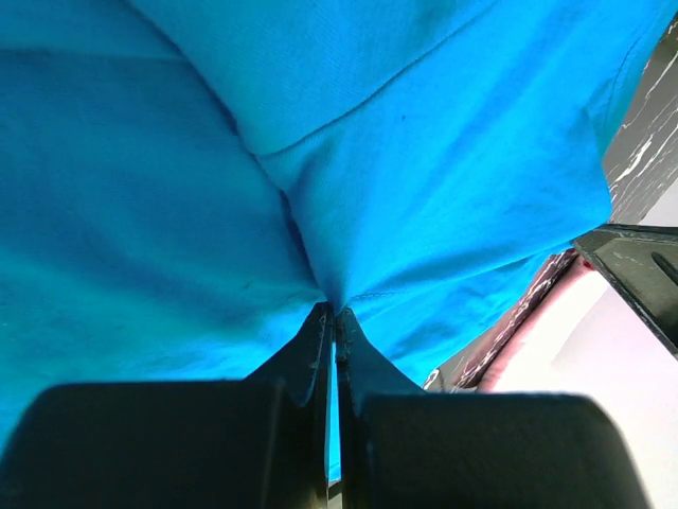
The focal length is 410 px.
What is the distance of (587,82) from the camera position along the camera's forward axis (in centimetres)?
16.2

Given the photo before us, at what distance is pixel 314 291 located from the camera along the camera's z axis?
13.7 centimetres

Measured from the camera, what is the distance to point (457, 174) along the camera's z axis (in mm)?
146

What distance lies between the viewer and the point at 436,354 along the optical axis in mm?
271

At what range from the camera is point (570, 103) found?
0.162 meters

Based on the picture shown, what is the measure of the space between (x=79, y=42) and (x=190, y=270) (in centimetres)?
5.2

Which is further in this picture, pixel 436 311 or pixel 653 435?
pixel 653 435

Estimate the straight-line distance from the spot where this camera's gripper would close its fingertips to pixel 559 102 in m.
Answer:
0.117

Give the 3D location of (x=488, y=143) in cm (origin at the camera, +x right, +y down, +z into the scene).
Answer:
(5.3, -4.1, 14.7)

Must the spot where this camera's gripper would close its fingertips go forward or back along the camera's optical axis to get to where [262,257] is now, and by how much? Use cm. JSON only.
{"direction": "back", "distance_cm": 3.1}

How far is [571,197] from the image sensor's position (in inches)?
7.40

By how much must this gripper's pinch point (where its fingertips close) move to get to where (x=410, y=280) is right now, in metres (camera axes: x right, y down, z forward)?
(0.030, -0.010, 0.017)

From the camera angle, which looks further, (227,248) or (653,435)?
(653,435)

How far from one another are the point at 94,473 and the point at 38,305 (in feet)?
0.221

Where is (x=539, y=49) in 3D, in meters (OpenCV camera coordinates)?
(0.064, -0.067, 0.131)

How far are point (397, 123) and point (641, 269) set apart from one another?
0.170 meters

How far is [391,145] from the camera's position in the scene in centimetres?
12.0

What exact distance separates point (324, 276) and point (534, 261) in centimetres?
17.8

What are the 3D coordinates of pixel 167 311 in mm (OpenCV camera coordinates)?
(-43, 13, 103)

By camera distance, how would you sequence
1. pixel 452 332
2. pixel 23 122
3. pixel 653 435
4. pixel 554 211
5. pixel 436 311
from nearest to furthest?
pixel 23 122, pixel 554 211, pixel 436 311, pixel 452 332, pixel 653 435

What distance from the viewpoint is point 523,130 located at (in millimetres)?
154

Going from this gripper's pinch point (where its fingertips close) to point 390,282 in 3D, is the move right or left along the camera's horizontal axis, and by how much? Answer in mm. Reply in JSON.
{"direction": "right", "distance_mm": 21}

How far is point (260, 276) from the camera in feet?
0.392

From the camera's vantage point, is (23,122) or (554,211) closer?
(23,122)

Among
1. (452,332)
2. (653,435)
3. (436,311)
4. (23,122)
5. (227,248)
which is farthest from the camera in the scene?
(653,435)

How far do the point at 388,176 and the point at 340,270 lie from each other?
0.108 feet

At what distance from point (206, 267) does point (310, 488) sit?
59mm
